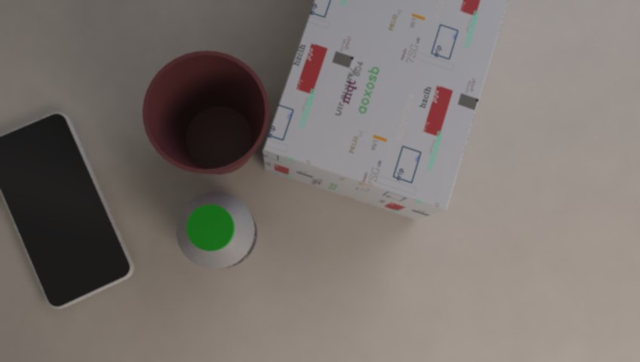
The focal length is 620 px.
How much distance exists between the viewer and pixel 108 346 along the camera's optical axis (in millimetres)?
491

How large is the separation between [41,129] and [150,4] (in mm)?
137

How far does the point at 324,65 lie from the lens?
16.96 inches

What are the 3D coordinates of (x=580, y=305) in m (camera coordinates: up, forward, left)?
(-0.104, 0.521, -0.218)

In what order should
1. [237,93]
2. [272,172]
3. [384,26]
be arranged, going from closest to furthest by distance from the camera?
[384,26] < [237,93] < [272,172]

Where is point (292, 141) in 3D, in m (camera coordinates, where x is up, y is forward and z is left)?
(0.027, 0.423, 0.019)

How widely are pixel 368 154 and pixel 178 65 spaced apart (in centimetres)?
14.4

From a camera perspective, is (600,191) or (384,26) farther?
(600,191)

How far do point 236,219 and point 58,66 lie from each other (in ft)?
0.73

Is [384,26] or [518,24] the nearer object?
[384,26]

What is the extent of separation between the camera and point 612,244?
52.9cm

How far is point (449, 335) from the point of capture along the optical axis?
51.0cm

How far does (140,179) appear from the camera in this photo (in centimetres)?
50.9

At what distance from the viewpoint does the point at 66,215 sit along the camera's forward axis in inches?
19.42

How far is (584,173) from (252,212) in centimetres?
28.6

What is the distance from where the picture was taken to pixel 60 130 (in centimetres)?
50.1

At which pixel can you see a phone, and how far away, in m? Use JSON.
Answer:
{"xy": [60, 211], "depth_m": 0.493}

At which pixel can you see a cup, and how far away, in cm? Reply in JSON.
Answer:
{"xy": [206, 112], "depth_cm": 51.6}

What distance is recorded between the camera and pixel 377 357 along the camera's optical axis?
1.654 ft
